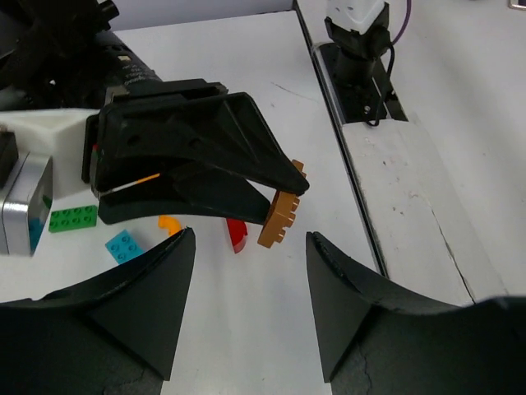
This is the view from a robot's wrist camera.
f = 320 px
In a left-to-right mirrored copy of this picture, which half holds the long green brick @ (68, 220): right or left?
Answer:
right
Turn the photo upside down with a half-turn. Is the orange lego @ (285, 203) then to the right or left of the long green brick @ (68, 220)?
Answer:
left
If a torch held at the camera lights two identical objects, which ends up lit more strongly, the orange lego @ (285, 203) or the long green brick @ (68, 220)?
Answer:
the orange lego
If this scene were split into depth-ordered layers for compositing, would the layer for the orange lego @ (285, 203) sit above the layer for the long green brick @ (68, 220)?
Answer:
yes
